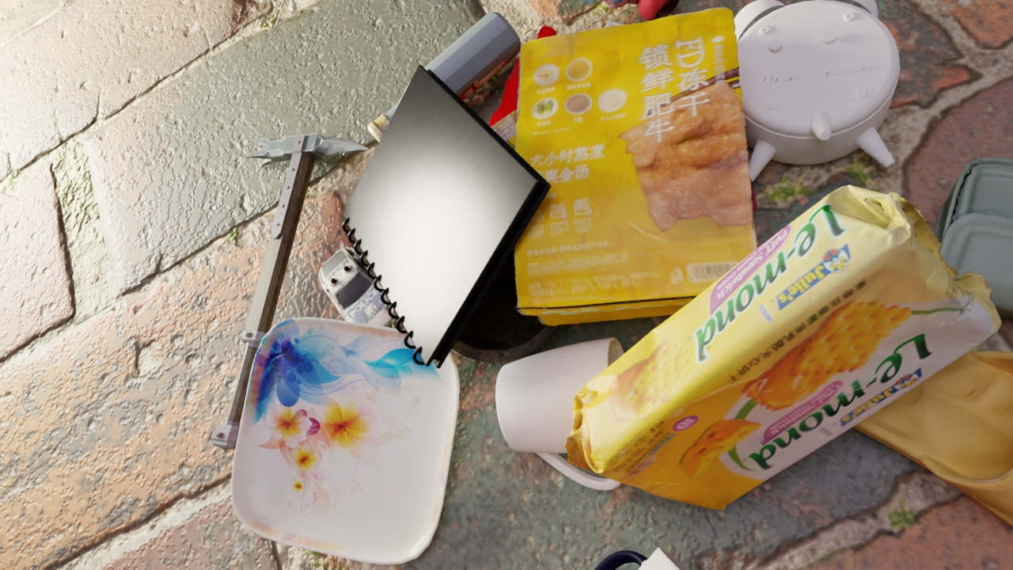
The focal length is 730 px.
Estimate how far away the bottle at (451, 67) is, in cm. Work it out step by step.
Edge pixels: (377, 141), (511, 27)
True size ≈ 16.9 cm
Size in the image = √((511 − 377)² + (141 − 27)²) = 176 px
Distance = focal length × true size / size in the image = 730 × 16.9 / 176 = 70.1 cm
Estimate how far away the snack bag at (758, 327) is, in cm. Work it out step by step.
Edge pixels: (577, 467), (912, 206)
True size ≈ 25.8 cm
Size in the image = √((912 − 577)² + (467 − 206)²) = 425 px
Distance = focal length × true size / size in the image = 730 × 25.8 / 425 = 44.3 cm
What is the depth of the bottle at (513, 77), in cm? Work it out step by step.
Edge pixels: (547, 25), (494, 124)
True size ≈ 10.6 cm
Size in the image = √((547 − 494)² + (124 − 25)²) = 112 px
Distance = focal length × true size / size in the image = 730 × 10.6 / 112 = 69.1 cm
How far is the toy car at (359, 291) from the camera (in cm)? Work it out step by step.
Edge pixels: (339, 249), (388, 326)
True size ≈ 8.2 cm
Size in the image = √((388 − 339)² + (326 − 249)²) = 91 px
Distance = focal length × true size / size in the image = 730 × 8.2 / 91 = 65.8 cm
